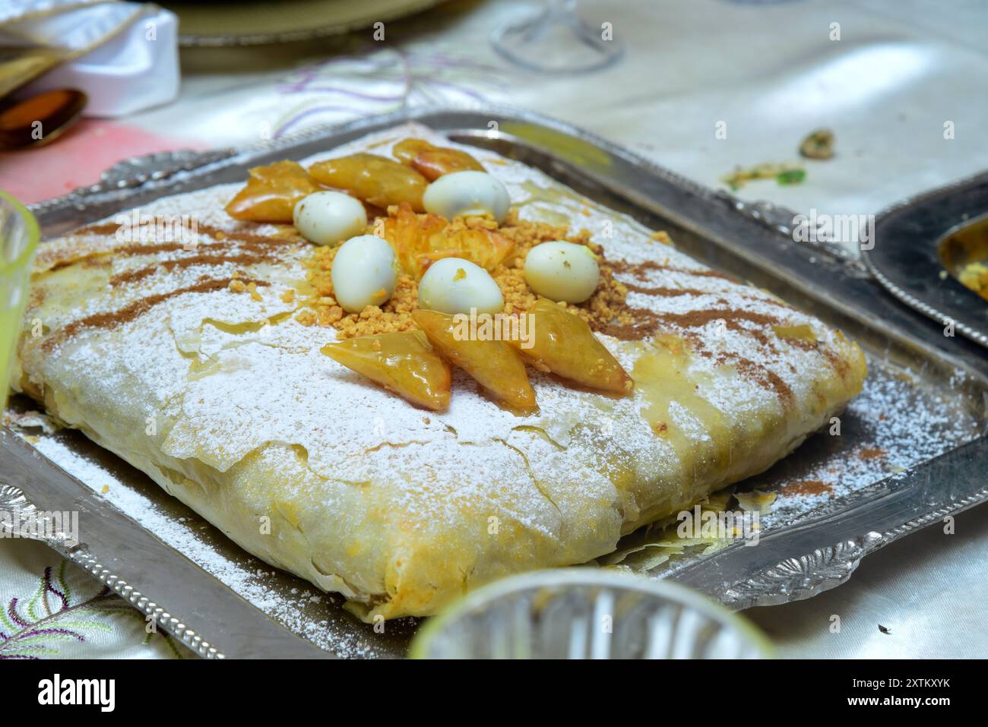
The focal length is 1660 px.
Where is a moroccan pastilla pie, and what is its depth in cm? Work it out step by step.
Location: (411, 379)
Edge pixels: (26, 332), (850, 397)
Span in the image = √((850 - 26)² + (397 - 332)²) = 827 px
True span ≈ 30.0 cm
Depth = focal length × true span / span in the image = 1660 × 30.0 / 827 = 60.2 cm
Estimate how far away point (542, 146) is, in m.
0.824
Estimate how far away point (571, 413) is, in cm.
58.5
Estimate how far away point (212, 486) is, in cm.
57.6
